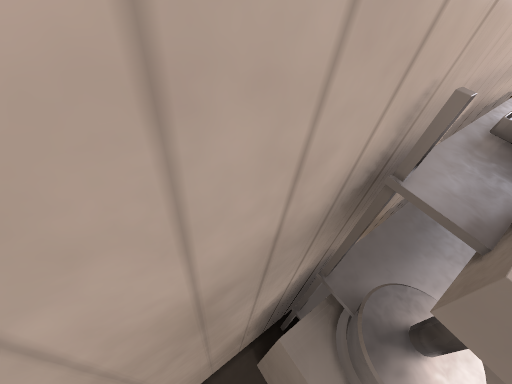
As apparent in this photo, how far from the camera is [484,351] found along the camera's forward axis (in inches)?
16.18

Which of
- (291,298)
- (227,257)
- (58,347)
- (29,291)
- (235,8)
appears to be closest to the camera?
(235,8)

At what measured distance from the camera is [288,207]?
46.6 cm

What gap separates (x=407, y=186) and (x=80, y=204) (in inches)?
25.73

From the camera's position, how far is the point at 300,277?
3.661 feet

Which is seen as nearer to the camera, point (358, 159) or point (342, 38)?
point (342, 38)

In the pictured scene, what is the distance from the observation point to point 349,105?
0.349 meters

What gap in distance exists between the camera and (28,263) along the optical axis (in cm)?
20.2

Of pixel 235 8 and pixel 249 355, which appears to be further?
pixel 249 355

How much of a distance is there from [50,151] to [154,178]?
0.078 metres

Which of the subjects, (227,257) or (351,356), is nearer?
(227,257)

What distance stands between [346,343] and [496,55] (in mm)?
1043

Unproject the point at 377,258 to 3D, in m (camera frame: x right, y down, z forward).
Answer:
(0.575, 0.315, 1.142)

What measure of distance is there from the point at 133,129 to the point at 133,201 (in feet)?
0.248

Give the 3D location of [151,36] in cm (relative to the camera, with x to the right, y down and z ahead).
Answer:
(-6.4, -9.6, 14.9)

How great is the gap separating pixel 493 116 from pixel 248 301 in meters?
1.141

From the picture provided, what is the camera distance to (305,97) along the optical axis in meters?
0.277

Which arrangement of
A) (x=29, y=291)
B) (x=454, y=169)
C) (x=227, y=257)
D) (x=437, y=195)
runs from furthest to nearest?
(x=454, y=169)
(x=437, y=195)
(x=227, y=257)
(x=29, y=291)

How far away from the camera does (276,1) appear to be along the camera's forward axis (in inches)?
7.15

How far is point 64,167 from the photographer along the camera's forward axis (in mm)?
169

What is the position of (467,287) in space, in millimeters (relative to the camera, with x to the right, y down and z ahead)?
(371, 167, 423)

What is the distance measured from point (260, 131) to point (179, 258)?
213mm

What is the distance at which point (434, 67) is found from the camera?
44.3cm
